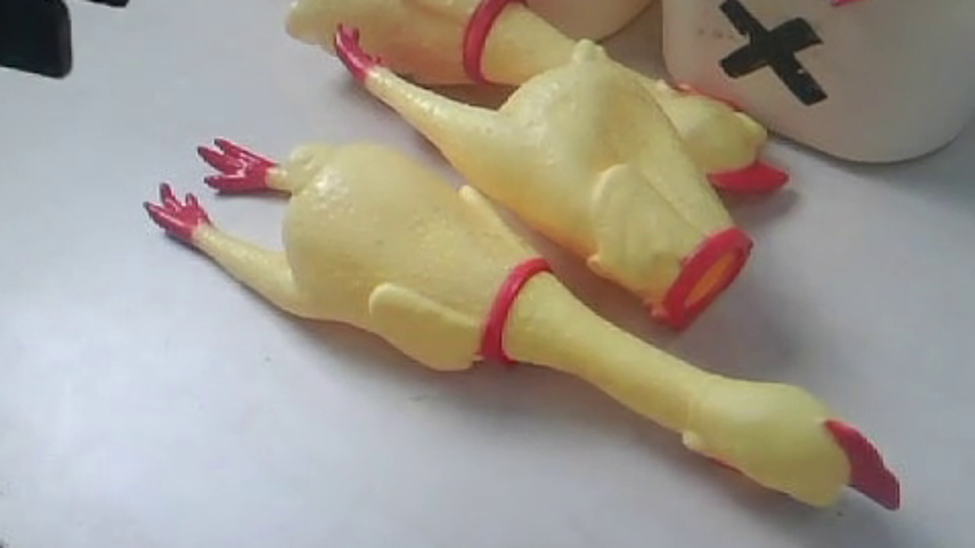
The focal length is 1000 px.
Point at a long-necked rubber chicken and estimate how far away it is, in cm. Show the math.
Location: (588, 159)
Opposite edges: (496, 200), (618, 66)
Span in the image = √((618 - 496)² + (200 - 66)²) = 181 px
True span ≈ 7.8 cm
Distance from the camera = focal length × true span / span in the image = 1000 × 7.8 / 181 = 43.1 cm
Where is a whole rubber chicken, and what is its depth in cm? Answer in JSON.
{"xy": [398, 255], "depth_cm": 41.1}
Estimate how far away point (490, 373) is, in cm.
44.7
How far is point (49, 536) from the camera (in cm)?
43.2
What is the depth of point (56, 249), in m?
0.529
